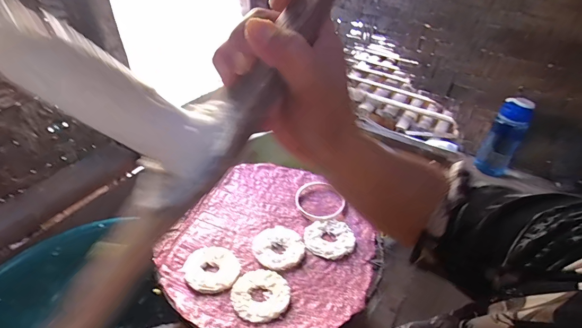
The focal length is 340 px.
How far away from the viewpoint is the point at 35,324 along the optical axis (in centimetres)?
55.5

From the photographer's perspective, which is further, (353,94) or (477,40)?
(353,94)

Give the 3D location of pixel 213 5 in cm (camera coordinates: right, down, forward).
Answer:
(-23.7, -48.7, 104.4)

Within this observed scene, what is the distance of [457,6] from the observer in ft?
2.582

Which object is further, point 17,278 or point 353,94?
point 353,94

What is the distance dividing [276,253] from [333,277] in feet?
0.316

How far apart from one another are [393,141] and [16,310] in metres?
0.795

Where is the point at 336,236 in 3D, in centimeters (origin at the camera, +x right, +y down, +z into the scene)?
(7.6, 12.3, 57.1)

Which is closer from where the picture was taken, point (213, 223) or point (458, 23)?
point (213, 223)

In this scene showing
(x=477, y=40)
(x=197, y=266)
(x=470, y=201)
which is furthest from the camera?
(x=477, y=40)

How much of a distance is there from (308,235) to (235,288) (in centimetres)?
14.9

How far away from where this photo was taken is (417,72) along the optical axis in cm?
92.0

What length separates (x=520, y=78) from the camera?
755 millimetres

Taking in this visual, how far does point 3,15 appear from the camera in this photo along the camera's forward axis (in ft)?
0.437

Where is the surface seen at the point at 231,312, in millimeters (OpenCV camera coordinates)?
(-82, 205, 469)

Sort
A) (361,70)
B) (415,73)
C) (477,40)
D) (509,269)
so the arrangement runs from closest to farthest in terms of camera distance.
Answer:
1. (509,269)
2. (477,40)
3. (415,73)
4. (361,70)

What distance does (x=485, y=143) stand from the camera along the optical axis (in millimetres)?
855

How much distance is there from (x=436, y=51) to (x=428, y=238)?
676 mm

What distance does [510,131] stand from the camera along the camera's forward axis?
779mm

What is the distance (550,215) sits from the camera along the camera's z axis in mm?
253

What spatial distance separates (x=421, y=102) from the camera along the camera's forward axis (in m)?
1.091

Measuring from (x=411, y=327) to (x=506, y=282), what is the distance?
107 mm

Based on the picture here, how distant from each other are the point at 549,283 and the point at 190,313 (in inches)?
16.20
